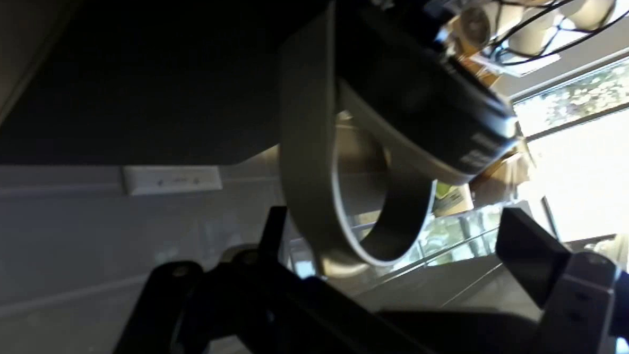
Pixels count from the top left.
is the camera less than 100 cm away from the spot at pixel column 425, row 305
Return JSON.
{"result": true}
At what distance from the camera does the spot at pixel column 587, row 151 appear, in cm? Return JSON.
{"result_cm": 308.2}
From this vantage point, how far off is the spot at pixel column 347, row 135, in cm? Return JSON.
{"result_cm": 76.3}
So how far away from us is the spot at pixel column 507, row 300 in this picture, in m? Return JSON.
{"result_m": 0.862}
